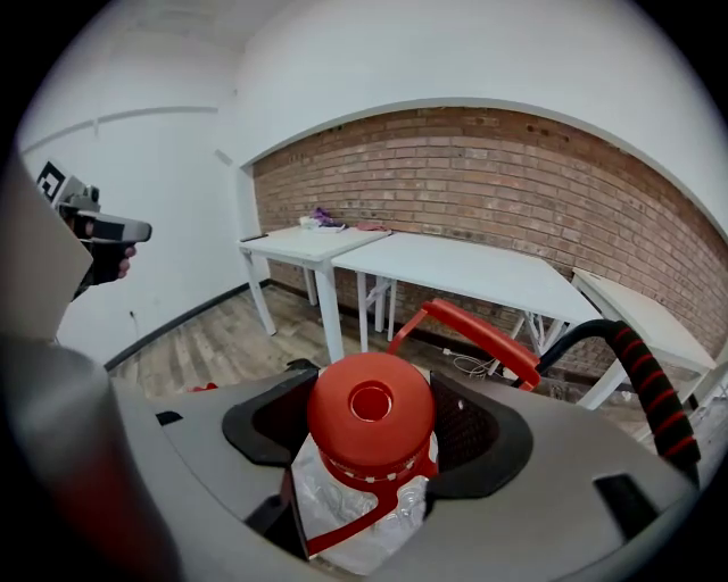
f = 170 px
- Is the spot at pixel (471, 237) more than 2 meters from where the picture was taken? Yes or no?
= no
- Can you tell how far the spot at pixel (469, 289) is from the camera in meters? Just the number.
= 0.365
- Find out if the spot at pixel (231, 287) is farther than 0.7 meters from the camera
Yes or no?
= yes
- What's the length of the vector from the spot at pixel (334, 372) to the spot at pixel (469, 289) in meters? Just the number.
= 0.371
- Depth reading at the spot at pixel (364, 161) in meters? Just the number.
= 0.884
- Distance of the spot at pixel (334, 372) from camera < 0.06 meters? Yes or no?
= no
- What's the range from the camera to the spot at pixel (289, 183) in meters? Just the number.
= 1.221
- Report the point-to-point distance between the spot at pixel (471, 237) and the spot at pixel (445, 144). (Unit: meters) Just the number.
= 0.486
